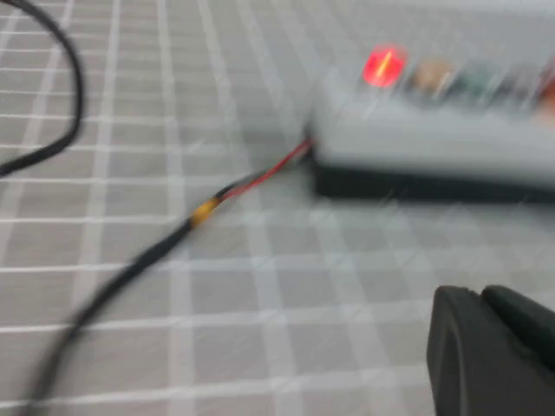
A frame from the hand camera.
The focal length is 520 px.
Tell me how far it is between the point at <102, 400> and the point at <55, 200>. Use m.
roughly 0.148 m
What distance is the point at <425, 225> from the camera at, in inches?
roughly 14.6 in
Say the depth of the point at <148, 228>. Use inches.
roughly 12.7 in
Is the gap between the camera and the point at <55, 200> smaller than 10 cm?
no
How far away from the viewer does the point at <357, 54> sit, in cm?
roughly 59.5 cm
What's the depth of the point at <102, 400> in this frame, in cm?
roughly 23.2 cm
